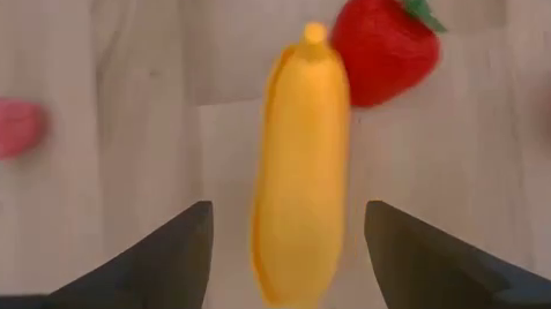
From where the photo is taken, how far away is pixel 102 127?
0.17 meters

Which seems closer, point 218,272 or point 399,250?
point 399,250

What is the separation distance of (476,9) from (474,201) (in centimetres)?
8.0

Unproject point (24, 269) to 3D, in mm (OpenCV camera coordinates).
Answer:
(-123, 57, 178)

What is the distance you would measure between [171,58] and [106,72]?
33 mm

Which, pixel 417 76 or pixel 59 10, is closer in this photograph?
pixel 417 76

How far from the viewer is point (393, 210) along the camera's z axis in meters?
0.10

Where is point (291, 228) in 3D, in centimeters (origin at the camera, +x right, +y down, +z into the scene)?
(0.5, 2.5, 12.8)

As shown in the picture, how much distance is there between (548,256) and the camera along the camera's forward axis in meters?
0.15

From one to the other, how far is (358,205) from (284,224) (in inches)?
1.80

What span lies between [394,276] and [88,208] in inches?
5.71

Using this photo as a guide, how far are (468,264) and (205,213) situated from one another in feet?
0.19

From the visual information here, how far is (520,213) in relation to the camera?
15.5 cm

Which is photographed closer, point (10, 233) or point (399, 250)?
point (399, 250)

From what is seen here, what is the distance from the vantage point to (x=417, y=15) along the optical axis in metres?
0.13

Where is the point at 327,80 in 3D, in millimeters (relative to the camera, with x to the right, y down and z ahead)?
(17, -25, 128)

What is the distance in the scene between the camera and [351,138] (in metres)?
0.16

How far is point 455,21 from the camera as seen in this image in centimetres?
15.9

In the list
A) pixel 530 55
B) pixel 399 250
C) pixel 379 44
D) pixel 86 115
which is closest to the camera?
pixel 399 250

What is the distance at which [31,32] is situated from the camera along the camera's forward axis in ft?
0.59

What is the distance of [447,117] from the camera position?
158 mm

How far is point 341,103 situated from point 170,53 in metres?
0.09

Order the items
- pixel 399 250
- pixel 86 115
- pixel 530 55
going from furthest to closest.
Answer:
pixel 86 115
pixel 530 55
pixel 399 250
